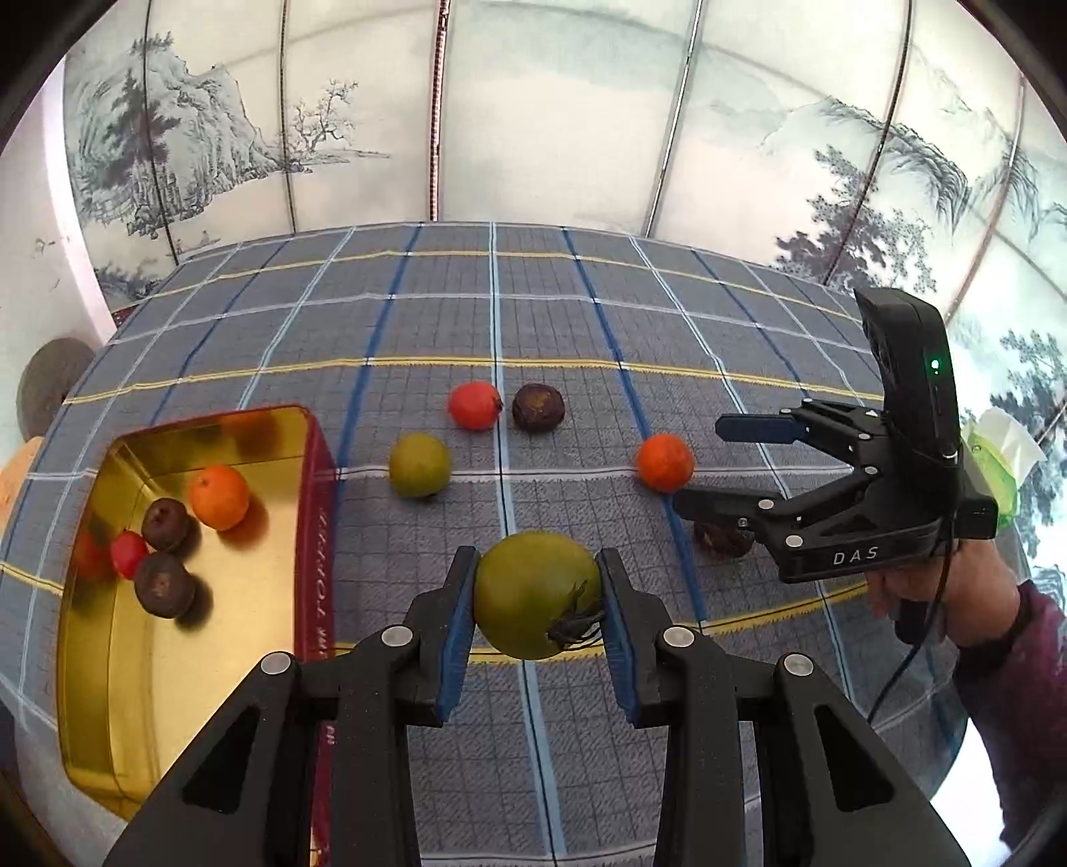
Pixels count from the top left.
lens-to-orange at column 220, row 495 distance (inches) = 7.2
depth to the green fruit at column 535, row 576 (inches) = 3.9
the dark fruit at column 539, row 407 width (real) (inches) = 1.4
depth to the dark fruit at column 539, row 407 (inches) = 10.5
